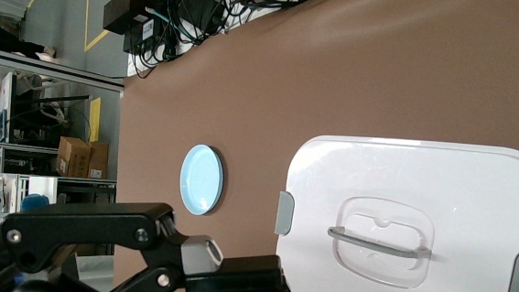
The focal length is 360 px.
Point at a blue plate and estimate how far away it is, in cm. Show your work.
Location: (202, 174)
Opposite edges: (201, 145), (201, 213)
Span in the image = 213 - 145 = 68 px
Actual span ≈ 17.9 cm
Depth = focal length · actual span / span in the image = 360 · 17.9 / 68 = 94.8 cm
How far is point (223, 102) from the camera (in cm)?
89.9
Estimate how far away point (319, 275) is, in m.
0.470
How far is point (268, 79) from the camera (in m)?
0.784
